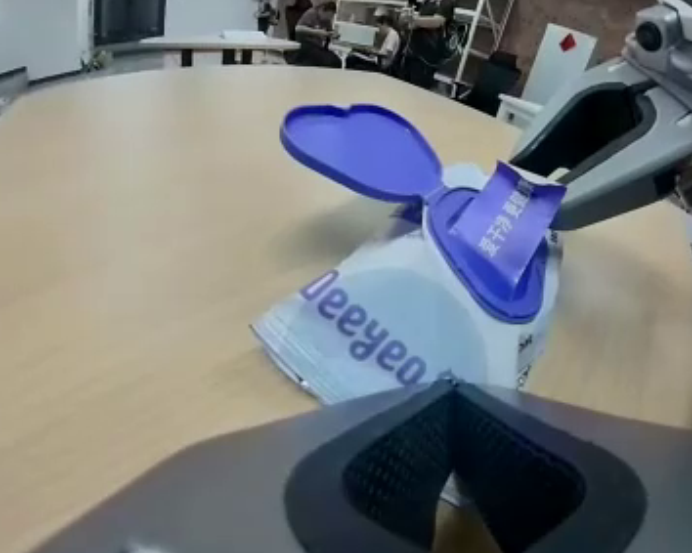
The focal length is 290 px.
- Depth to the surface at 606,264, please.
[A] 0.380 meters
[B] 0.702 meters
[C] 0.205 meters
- C
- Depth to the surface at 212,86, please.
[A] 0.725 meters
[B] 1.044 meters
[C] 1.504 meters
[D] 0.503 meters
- D
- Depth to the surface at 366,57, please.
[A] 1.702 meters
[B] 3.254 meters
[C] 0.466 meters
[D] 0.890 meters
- B
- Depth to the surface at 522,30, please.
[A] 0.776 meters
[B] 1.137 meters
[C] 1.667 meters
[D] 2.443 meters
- D
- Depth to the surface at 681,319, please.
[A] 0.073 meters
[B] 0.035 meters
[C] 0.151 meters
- C
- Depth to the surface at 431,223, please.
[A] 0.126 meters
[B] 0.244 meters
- A
